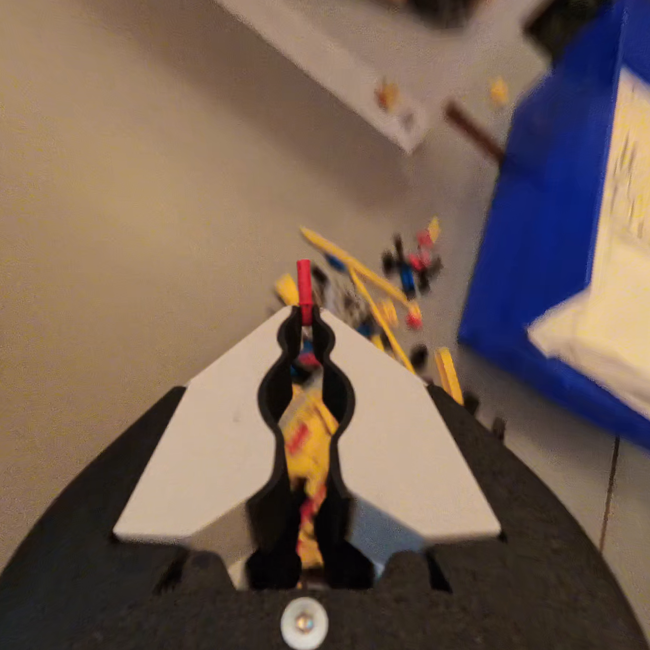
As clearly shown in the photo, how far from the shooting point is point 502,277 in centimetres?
27.2

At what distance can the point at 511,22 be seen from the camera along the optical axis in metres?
0.245

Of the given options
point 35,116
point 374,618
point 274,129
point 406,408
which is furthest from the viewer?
point 274,129

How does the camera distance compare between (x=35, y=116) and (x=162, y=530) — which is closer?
(x=162, y=530)

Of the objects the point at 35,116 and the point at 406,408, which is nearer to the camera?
the point at 406,408

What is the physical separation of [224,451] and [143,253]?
0.551 ft

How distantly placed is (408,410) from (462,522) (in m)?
0.028

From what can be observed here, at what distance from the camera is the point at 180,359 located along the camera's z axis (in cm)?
20.5

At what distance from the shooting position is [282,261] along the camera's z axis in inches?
9.69

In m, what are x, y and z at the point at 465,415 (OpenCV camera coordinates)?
(0.031, 0.021, 0.087)

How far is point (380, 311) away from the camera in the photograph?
263 millimetres

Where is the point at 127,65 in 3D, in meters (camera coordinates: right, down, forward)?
(-0.115, -0.149, 0.236)

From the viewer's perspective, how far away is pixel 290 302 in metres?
0.233

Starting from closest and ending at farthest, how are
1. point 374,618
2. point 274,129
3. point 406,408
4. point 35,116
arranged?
point 374,618
point 406,408
point 35,116
point 274,129

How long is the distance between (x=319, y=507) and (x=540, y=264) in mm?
188

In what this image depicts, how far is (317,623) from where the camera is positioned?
0.159 feet

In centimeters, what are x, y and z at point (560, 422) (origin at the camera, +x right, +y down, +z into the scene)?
(18.7, 8.0, 31.5)

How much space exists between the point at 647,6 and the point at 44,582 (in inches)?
18.35

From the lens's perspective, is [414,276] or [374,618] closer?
[374,618]

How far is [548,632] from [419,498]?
2.4 centimetres

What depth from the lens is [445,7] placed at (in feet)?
0.815

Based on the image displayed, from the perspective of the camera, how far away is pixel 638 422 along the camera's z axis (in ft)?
0.882

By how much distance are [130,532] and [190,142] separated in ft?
0.767
